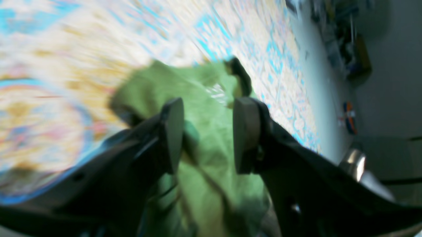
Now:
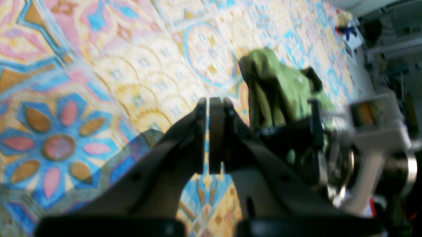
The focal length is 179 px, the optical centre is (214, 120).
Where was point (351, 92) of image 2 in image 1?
[297, 59]
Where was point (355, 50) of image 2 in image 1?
[300, 3]
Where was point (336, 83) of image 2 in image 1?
[278, 57]
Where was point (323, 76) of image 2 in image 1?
[260, 57]
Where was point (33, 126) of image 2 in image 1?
out of view
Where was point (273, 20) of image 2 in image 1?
[170, 6]
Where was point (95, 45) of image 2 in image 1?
out of view
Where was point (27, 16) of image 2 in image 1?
out of view
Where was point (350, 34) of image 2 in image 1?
out of view
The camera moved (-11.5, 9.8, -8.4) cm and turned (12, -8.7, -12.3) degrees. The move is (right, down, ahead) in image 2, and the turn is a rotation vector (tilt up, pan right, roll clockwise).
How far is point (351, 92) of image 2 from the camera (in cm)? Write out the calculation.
In image 1: (297, 59)
Lens distortion: small
Without the rotation = (297, 59) rotated by (-12, 8.7, 12.3) degrees = (337, 117)
Parallax in y = 117 - 92 = 25 px
Pixels from centre = 117 - 120 = -3 px
Depth = (focal length × move down - pixels from centre × move ahead) / parallax = (179 × 9.8 - (-3) × (-8.4)) / 25 = (1754.2 - 25.2) / 25 = 1729 / 25 = 69.2 cm
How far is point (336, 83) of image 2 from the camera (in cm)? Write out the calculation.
In image 1: (278, 57)
Lens distortion: small
Without the rotation = (278, 57) rotated by (-12, 8.7, 12.3) degrees = (316, 112)
Parallax in y = 112 - 83 = 29 px
Pixels from centre = 112 - 120 = -8 px
Depth = (focal length × move down - pixels from centre × move ahead) / parallax = (179 × 9.8 - (-8) × (-8.4)) / 29 = (1754.2 - 67.2) / 29 = 1687 / 29 = 58.2 cm
